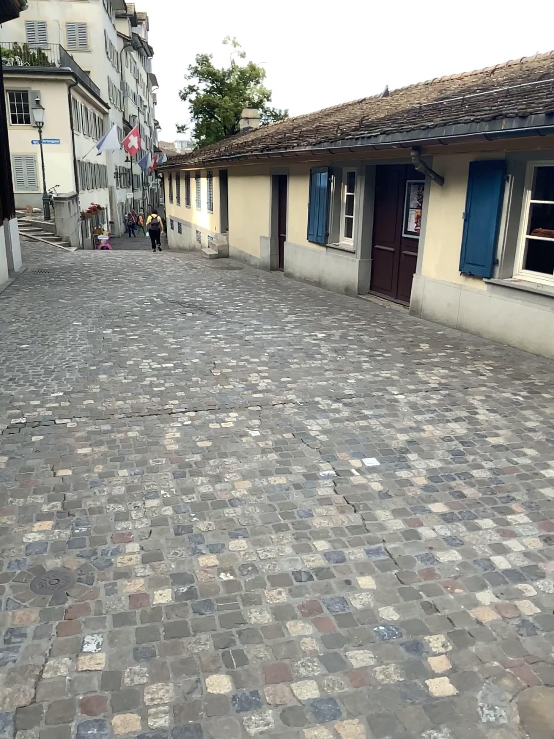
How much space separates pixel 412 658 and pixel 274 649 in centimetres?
51

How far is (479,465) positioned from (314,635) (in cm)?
189

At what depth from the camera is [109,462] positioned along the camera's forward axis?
3.74 m

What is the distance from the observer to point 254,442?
160 inches

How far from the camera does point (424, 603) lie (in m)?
2.57

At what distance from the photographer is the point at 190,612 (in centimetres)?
246

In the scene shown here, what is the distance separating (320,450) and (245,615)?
1.64 meters

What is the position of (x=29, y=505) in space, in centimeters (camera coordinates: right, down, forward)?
(-131, 76, 324)

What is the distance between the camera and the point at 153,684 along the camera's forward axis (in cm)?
209

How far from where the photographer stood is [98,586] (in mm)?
2596

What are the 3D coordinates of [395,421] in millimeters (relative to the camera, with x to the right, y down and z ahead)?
(878, 441, 4500)

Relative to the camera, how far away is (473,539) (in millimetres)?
3049

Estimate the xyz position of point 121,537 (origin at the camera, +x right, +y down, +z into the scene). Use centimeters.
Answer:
(-75, 85, 296)

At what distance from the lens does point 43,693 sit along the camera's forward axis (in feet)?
6.72

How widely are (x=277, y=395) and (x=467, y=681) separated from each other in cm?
296

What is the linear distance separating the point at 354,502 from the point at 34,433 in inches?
88.1

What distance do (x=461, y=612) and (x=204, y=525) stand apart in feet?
4.18

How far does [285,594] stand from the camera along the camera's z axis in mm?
2598
